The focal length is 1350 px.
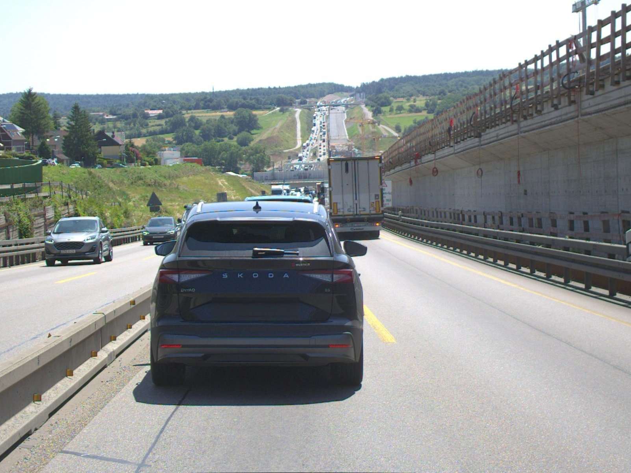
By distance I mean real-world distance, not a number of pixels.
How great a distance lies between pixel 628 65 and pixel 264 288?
2408 cm

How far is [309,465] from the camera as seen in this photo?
26.6 ft

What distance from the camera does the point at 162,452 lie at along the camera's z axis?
863cm

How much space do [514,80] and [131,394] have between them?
39.3 m

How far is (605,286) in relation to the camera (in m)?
26.7

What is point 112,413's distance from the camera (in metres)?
10.4

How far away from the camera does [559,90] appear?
41948 millimetres

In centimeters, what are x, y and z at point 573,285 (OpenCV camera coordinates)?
(513, 97, 2698)

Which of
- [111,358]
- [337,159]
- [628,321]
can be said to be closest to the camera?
[111,358]

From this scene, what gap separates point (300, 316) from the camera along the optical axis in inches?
416

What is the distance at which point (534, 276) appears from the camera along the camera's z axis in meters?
30.1

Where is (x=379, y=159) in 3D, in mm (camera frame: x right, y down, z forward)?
(3069, -3665, 64423)

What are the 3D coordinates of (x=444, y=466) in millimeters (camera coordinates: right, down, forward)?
(776, 1374, 8161)

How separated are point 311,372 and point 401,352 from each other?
393 cm

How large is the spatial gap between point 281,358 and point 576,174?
35.7 metres

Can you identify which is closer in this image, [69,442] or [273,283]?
[69,442]

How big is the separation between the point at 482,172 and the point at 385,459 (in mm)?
61645

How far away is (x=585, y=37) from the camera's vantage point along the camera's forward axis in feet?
122

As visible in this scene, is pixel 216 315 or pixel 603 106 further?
pixel 603 106

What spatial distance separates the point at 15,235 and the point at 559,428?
42.0 metres

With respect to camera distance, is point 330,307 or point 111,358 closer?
point 330,307

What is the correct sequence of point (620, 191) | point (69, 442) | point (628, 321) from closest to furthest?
point (69, 442) < point (628, 321) < point (620, 191)

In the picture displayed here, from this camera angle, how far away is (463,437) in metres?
9.05
